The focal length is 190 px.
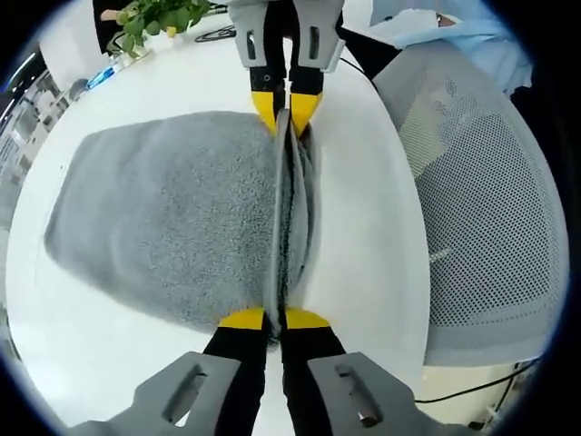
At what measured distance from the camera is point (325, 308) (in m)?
0.124

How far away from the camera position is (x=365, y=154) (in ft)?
0.587

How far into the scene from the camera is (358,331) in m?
0.119

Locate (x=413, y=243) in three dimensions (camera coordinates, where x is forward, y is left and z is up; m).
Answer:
(0.146, -0.116, -0.020)

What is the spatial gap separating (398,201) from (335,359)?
15.5cm

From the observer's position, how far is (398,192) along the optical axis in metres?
0.165

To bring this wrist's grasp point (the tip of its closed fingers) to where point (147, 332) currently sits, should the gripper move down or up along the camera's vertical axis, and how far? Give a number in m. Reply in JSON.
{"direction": "down", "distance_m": 0.038}

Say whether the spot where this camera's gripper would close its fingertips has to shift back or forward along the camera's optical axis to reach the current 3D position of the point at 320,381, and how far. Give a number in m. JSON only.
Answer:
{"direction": "back", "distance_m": 0.079}

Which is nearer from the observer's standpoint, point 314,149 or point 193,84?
point 314,149

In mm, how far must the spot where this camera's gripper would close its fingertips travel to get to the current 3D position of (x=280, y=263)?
23

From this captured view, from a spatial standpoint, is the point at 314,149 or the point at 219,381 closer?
the point at 219,381

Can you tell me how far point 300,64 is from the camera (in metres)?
0.105

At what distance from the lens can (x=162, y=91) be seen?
0.224m

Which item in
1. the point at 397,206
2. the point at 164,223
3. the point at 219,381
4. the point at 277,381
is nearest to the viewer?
the point at 219,381

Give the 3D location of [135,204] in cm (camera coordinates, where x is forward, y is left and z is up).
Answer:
(13.2, 13.2, 1.5)

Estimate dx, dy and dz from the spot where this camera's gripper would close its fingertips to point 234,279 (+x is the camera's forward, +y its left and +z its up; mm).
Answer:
(0, 32, 11)

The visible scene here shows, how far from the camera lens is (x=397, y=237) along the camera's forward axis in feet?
0.484

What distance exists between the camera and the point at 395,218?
0.154 meters

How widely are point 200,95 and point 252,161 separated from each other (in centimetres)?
16.6

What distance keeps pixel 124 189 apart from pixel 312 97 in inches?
7.41

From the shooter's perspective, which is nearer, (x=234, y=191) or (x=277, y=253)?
(x=277, y=253)

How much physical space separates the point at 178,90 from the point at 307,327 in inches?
13.67

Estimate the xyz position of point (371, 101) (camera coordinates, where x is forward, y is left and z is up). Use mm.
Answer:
(226, -129, 180)

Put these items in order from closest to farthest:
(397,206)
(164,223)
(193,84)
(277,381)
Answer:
(277,381) → (164,223) → (397,206) → (193,84)

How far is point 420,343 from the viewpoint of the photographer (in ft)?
0.370

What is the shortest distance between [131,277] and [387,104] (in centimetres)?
39.1

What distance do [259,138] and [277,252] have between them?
10.4 centimetres
